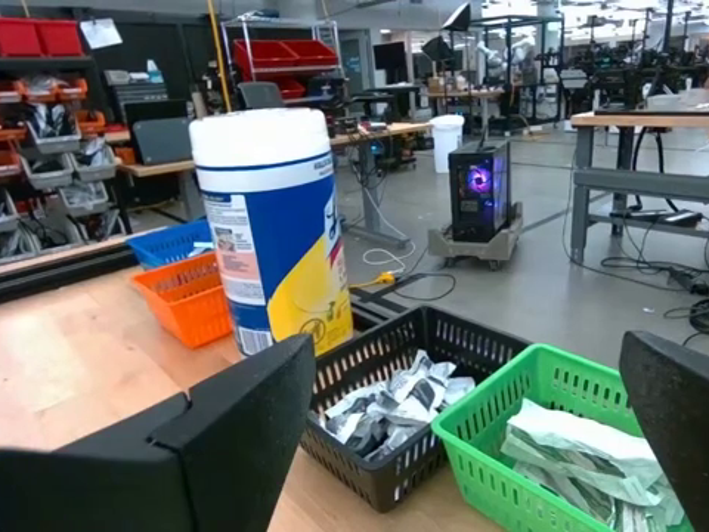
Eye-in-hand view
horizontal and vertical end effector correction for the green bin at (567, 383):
Right by 8.7 centimetres and down by 12.7 centimetres
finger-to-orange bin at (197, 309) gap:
39.8 centimetres
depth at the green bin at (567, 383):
31.5 centimetres
